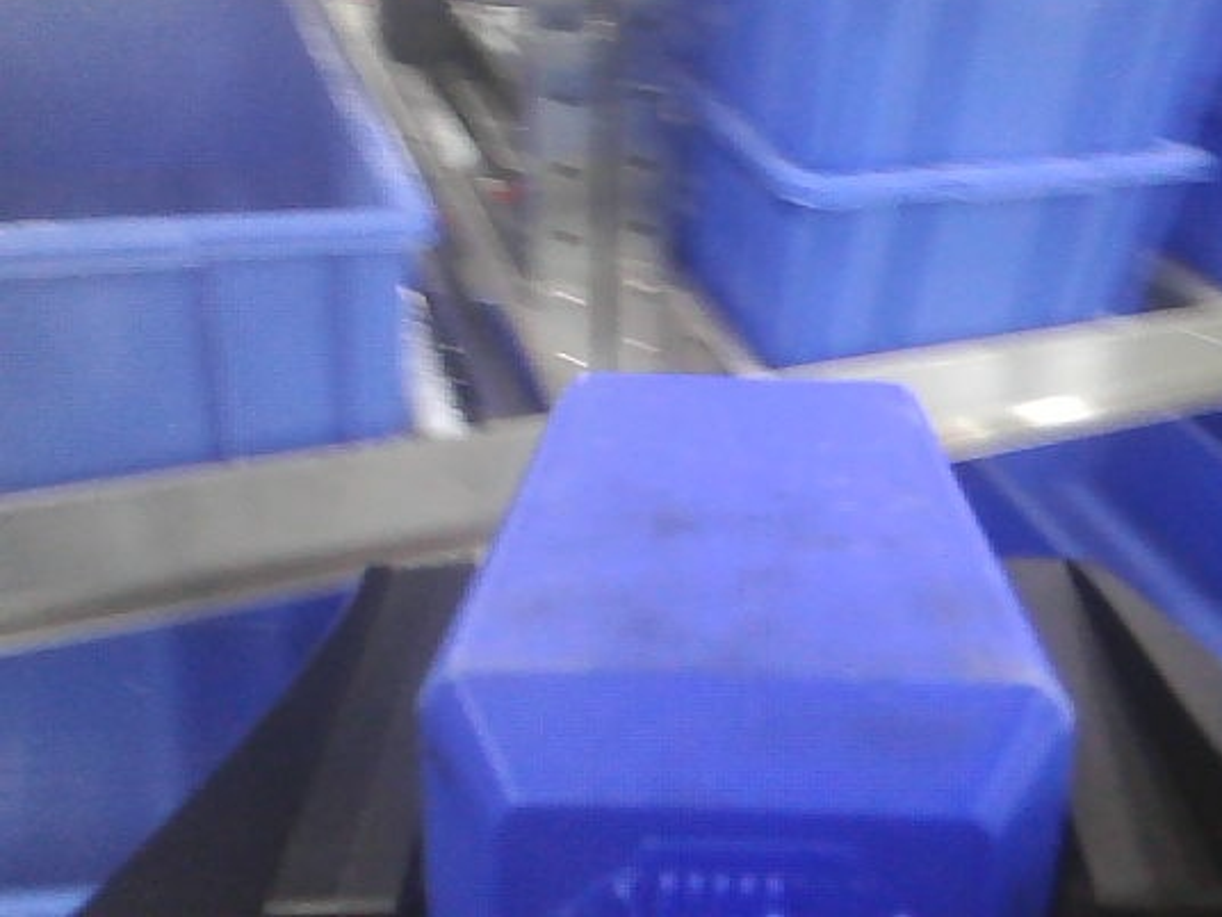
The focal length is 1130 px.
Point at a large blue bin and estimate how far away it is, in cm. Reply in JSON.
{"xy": [742, 678], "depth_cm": 7.5}
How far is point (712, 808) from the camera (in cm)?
6.8
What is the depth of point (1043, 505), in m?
1.535
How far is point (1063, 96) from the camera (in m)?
0.752
